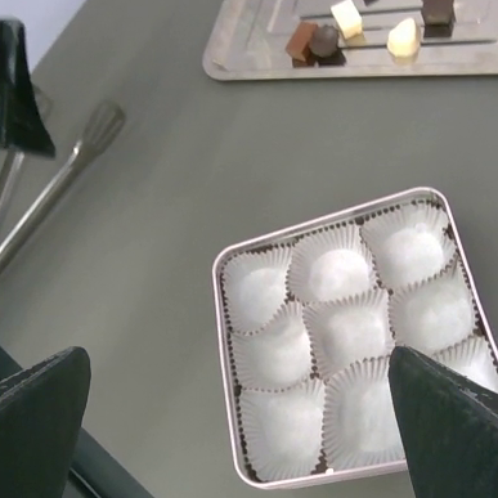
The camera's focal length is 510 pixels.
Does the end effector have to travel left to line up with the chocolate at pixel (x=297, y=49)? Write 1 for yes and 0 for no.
0
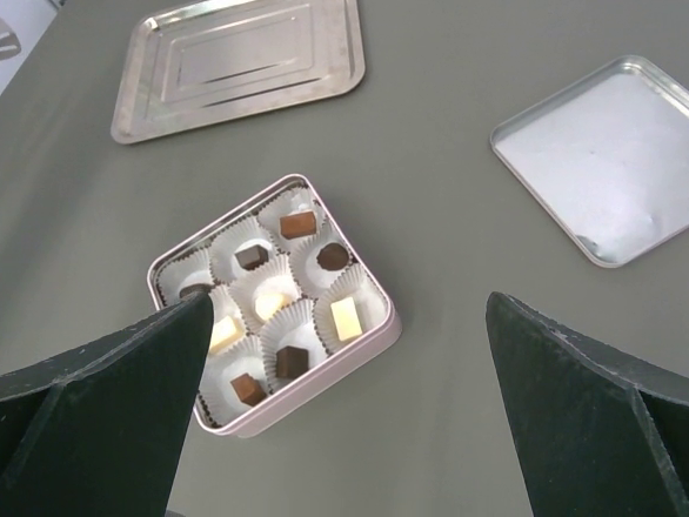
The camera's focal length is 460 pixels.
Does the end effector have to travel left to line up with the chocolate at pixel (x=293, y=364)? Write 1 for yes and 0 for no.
1
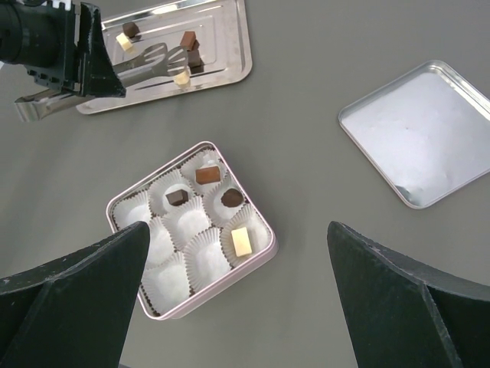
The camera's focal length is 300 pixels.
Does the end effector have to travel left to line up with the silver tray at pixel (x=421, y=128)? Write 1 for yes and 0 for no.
0
